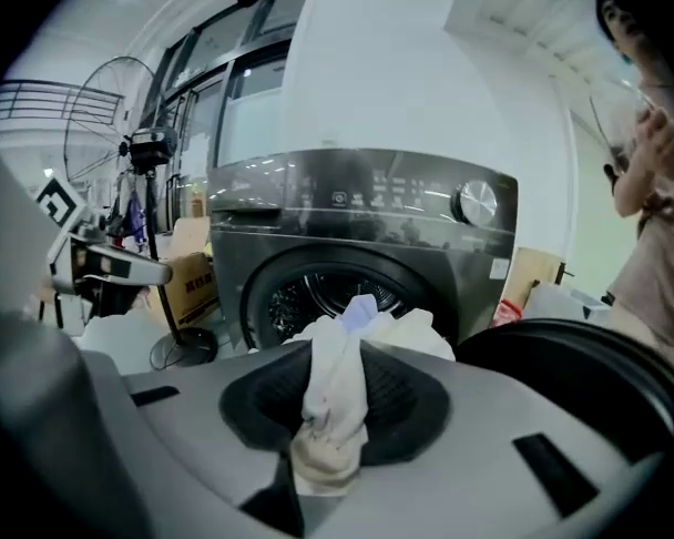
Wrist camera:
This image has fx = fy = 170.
pixel (430, 276) depth from viewpoint:
229 mm
pixel (407, 216) depth value:
210 mm
farther from lens, pixel (237, 316) or pixel (298, 191):
pixel (237, 316)
camera-to-pixel (406, 153) distance:
188 mm
camera-to-pixel (310, 250) distance:
263 mm
dist pixel (430, 276) to pixel (409, 251):
52 mm
